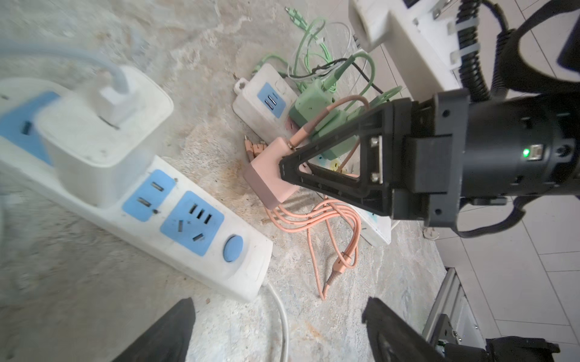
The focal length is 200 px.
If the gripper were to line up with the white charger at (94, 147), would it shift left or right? left
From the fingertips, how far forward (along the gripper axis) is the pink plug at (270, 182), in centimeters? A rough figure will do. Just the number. 9
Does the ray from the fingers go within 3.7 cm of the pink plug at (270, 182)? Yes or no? yes
